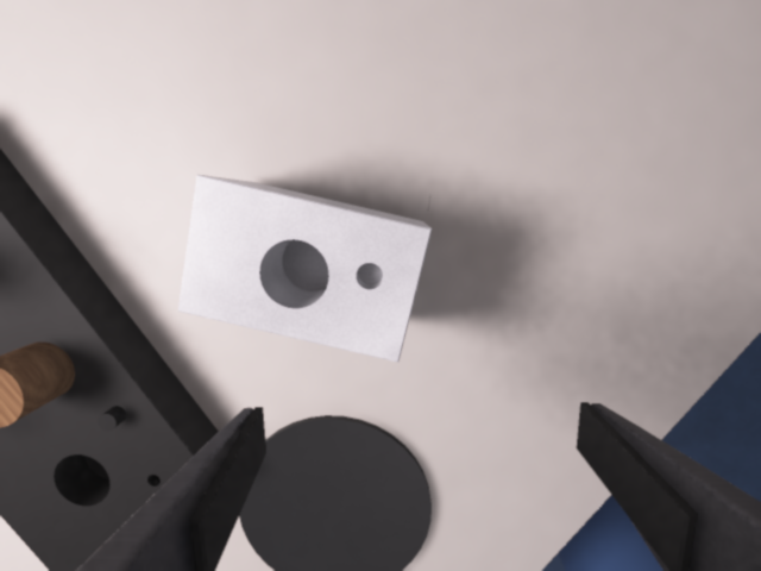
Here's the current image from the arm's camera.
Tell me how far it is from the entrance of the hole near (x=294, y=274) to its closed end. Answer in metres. 0.030
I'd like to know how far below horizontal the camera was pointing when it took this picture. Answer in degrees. 79
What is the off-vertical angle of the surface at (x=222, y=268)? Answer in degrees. 90
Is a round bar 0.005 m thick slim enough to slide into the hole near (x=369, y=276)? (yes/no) Yes.
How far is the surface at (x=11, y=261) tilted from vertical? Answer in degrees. 90
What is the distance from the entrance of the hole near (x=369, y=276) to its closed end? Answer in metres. 0.008
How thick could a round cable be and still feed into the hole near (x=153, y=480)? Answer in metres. 0.006
